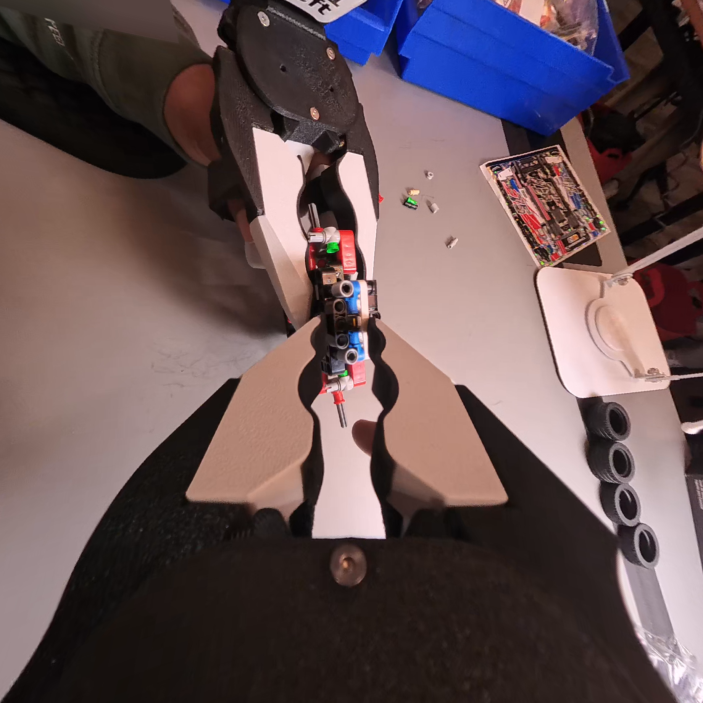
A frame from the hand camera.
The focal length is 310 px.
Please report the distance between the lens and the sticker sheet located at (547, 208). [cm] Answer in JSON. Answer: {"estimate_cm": 43}
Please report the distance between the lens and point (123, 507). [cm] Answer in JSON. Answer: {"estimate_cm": 6}
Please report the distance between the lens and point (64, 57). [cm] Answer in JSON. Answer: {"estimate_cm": 20}
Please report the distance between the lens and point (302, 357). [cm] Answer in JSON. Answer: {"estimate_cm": 10}
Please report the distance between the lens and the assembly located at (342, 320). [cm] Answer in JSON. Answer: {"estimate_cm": 15}
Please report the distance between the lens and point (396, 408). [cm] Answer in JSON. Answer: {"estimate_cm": 8}
